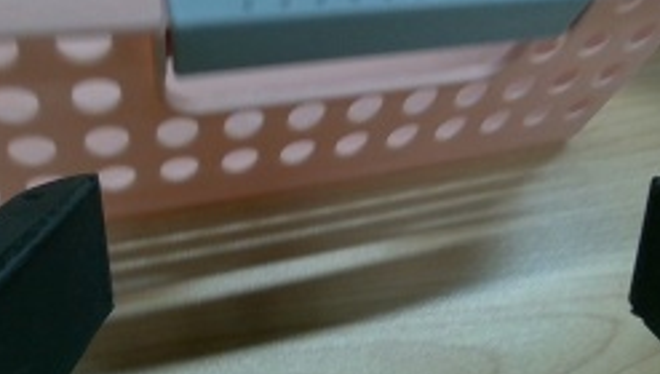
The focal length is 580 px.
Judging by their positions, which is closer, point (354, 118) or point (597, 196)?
point (354, 118)

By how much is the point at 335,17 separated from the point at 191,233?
8.6 cm

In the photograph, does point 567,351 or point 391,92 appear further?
point 567,351

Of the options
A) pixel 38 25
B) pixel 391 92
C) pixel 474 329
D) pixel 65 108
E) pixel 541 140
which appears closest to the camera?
pixel 38 25

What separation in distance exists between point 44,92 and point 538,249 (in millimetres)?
139

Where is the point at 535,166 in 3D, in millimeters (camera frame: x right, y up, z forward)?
(68, 7, 192)

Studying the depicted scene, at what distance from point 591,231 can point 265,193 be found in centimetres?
10.1

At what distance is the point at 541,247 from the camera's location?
17.5 centimetres

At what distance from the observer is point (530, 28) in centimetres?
11.1

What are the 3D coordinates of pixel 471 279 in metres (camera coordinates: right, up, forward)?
(0.040, -0.026, 0.166)

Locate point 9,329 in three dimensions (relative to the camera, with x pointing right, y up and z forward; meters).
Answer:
(-0.037, -0.016, 0.066)

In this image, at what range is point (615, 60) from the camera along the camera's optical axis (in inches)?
6.13

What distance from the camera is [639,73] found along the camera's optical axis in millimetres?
227

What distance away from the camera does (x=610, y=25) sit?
14.0cm

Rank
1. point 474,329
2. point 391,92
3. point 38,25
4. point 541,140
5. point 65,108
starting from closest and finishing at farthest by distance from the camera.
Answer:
point 38,25, point 65,108, point 391,92, point 474,329, point 541,140

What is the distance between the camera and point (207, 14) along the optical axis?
3.41 inches

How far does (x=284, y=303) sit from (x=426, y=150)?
5.9 cm

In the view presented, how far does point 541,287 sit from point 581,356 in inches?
0.81

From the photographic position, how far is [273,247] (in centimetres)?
16.0

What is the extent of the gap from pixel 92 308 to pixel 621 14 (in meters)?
0.130

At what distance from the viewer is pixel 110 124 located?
0.384 feet

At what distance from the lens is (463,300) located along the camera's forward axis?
0.162m

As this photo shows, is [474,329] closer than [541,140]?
Yes
